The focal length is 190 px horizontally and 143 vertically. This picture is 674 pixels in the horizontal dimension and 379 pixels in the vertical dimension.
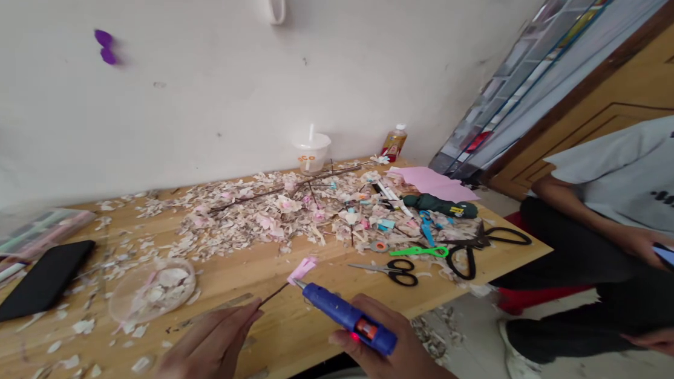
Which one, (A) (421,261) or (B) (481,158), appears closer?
(A) (421,261)

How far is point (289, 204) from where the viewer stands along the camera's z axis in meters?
0.418

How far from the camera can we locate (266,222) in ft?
1.367

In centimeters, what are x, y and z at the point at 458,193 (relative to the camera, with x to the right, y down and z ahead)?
(36.3, 1.3, 62.2)

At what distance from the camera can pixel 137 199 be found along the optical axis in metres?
0.490

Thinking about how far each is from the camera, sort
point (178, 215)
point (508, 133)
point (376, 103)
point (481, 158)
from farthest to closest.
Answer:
point (481, 158) → point (508, 133) → point (376, 103) → point (178, 215)

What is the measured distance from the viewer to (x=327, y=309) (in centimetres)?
19.9

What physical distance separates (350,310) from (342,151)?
2.036 feet

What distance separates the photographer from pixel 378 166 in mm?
727

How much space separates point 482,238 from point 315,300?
1.545 ft

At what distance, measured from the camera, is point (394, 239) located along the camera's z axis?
465mm

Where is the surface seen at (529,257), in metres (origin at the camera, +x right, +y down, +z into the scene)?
(0.429, 0.201, 0.483)

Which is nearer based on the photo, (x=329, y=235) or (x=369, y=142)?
(x=329, y=235)

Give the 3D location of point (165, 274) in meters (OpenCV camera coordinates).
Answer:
(-0.324, 0.214, 0.334)

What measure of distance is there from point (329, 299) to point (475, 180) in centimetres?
212.1

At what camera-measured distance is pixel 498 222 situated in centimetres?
55.8

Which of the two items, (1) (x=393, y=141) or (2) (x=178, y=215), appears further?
(1) (x=393, y=141)

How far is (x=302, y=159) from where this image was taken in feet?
1.873

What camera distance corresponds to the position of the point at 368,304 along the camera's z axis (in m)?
0.223

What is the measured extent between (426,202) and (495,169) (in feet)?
5.271

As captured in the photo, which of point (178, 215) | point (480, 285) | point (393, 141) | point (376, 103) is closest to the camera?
point (480, 285)

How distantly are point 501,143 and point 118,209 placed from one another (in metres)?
2.193

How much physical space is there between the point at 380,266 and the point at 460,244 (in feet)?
0.694
